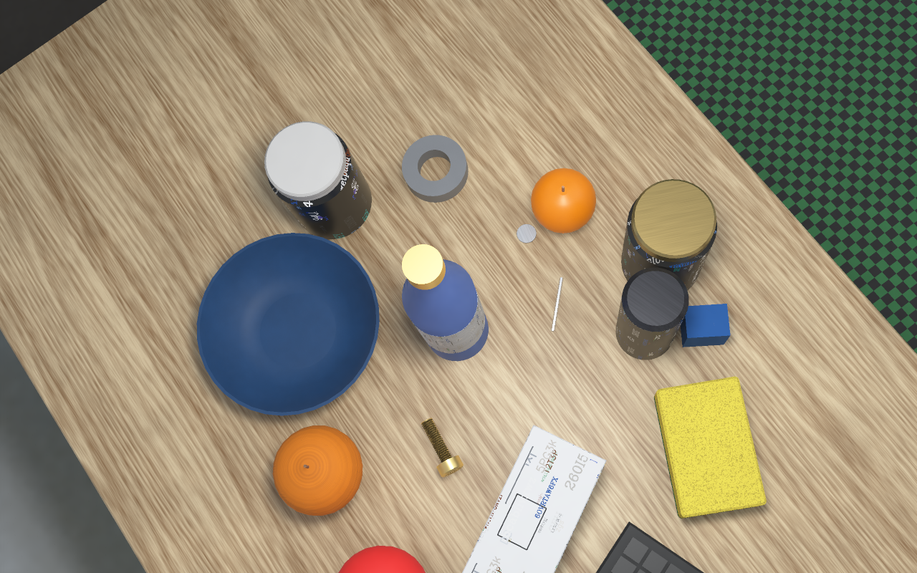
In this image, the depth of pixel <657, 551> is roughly 0.893m.
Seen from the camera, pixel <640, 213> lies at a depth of 0.842m.
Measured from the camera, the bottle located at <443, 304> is 0.805m away.
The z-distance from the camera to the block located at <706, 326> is 0.908m.
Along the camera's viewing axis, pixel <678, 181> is 0.845m out.
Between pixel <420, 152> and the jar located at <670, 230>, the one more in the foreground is the jar located at <670, 230>.
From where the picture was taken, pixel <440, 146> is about 1.002m away.
